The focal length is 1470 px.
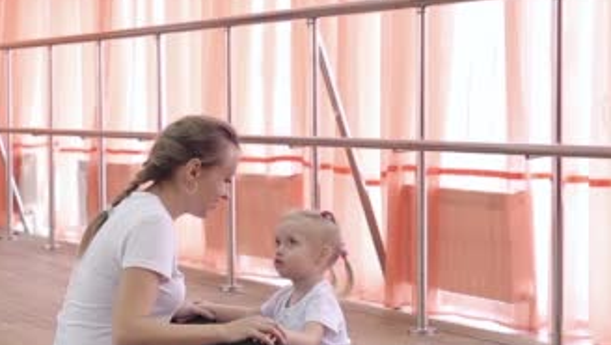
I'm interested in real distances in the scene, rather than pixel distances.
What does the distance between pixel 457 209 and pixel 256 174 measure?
129 cm

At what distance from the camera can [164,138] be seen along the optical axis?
245 cm

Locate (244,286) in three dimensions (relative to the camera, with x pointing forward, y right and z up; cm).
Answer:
(464, -19, -36)

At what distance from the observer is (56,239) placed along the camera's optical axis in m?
6.35

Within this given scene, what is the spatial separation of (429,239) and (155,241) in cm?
185

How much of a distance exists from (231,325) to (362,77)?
91.2 inches

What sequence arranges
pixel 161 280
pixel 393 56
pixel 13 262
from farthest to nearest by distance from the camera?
pixel 13 262 → pixel 393 56 → pixel 161 280

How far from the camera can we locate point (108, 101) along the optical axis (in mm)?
6393

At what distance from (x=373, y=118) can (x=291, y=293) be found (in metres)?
1.99

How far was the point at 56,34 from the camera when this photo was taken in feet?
23.2

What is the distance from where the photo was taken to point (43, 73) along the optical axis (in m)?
7.13

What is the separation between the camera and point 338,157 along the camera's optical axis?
15.6 ft

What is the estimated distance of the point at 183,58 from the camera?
5852 millimetres

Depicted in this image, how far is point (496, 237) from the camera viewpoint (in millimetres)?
3849

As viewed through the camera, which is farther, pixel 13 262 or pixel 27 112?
pixel 27 112

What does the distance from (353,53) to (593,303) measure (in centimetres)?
130

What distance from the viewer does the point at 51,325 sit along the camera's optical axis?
3.87 meters

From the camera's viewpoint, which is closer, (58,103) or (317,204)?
(317,204)

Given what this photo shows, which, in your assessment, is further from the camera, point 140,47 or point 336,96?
point 140,47

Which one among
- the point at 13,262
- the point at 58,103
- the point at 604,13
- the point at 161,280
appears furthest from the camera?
the point at 58,103

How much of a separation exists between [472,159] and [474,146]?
2.58 feet

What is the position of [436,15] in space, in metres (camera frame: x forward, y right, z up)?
(4.25, 0.38, 0.45)

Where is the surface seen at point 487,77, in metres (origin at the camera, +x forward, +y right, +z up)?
(4.11, 0.50, 0.26)
